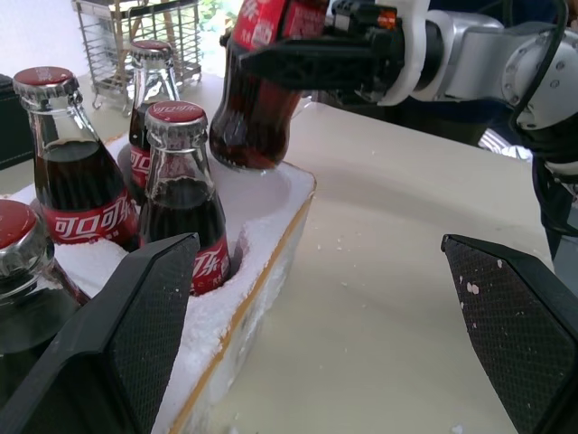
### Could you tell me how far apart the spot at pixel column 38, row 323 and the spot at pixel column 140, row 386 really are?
~68 mm.

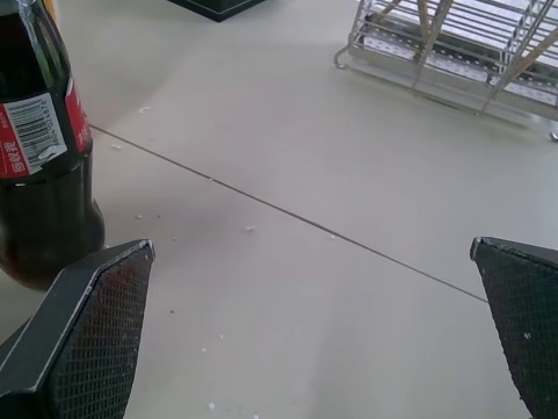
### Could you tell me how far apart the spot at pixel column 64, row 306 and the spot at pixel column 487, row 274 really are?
~83 mm.

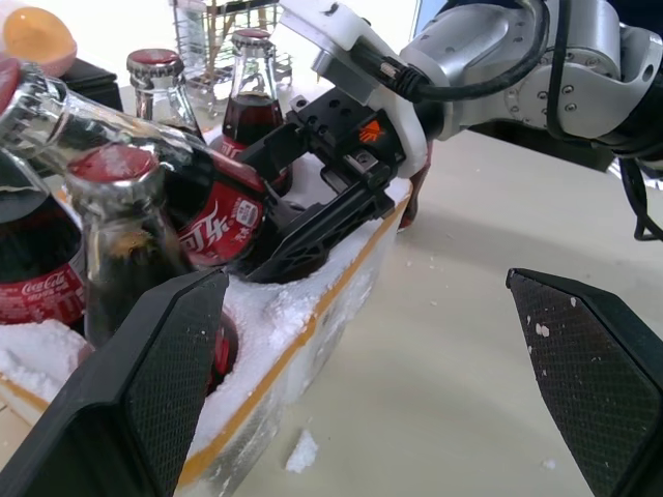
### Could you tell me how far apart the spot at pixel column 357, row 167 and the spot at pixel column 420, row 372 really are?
~161 mm.

